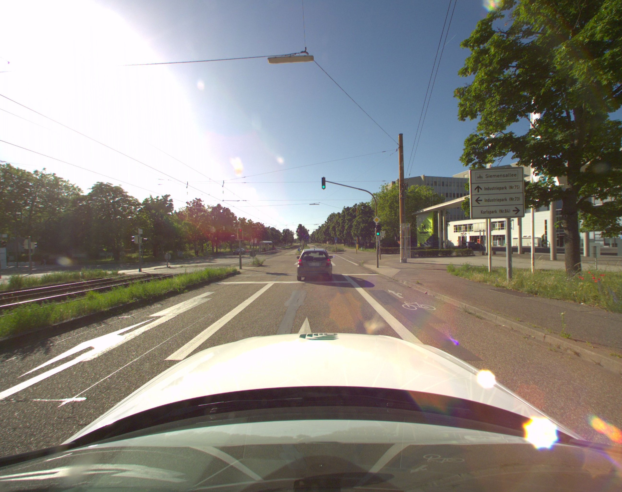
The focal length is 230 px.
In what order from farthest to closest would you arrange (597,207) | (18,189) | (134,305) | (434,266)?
(18,189)
(434,266)
(597,207)
(134,305)

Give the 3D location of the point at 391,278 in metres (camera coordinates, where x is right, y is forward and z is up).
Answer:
(3.80, 11.55, -1.66)

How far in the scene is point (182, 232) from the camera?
155ft

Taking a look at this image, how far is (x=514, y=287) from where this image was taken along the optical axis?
25.5ft

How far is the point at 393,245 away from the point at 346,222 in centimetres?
1875

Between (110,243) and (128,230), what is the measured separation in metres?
3.58

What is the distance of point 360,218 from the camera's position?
5204cm

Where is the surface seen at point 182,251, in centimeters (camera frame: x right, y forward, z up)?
(-3211, 5646, -173)

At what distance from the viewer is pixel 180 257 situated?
149ft

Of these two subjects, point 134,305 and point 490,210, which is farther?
point 490,210

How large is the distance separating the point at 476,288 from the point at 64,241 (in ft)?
185

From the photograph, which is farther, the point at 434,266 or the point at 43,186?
the point at 43,186

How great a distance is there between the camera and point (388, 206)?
53.5m

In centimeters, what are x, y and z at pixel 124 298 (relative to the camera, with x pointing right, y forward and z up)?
(-515, 627, -145)

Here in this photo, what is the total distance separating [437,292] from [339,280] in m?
4.71

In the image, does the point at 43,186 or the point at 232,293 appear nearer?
the point at 232,293

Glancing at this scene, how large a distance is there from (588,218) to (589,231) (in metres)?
1.30

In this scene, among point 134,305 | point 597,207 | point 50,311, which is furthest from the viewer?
point 597,207

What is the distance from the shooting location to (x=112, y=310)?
5644mm

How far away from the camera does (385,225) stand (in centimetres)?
5319

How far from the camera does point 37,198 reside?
41.9 m

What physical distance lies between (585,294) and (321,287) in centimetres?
718

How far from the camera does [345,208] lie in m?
76.9
